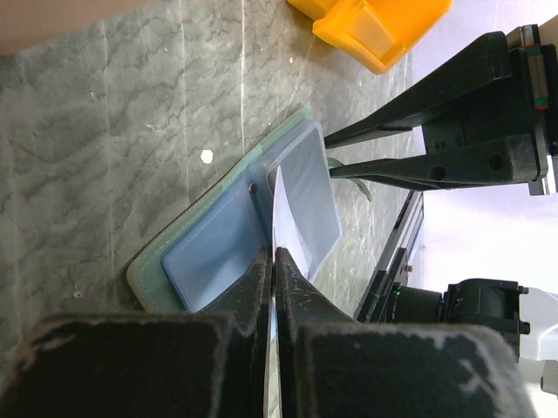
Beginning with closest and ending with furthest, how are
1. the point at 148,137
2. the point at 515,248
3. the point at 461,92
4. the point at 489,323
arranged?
the point at 148,137, the point at 461,92, the point at 489,323, the point at 515,248

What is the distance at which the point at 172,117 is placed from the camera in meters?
0.135

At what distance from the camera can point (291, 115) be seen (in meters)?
0.213

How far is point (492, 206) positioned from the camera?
61.6cm

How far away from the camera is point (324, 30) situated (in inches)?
7.16

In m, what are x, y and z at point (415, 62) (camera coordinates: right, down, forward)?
(0.219, -0.238, 0.540)

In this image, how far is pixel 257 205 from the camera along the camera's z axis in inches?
7.04

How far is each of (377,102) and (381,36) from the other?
146 mm

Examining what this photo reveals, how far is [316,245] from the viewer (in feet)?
0.722

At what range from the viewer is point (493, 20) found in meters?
0.485

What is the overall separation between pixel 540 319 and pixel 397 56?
29.9cm

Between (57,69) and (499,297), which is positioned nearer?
(57,69)

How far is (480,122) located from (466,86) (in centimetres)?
2.6

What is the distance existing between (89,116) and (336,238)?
0.176m

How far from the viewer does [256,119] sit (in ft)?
0.603

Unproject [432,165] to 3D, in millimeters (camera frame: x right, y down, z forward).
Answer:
(86, -26, 189)

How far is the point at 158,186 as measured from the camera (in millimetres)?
132

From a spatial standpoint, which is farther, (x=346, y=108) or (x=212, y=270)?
(x=346, y=108)

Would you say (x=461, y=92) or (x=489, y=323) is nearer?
(x=461, y=92)

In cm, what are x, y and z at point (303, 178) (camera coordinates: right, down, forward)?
(1.5, -1.9, 19.4)

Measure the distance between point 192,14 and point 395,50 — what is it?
0.579 ft

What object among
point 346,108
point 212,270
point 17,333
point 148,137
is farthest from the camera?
point 346,108

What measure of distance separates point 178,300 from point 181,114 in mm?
76
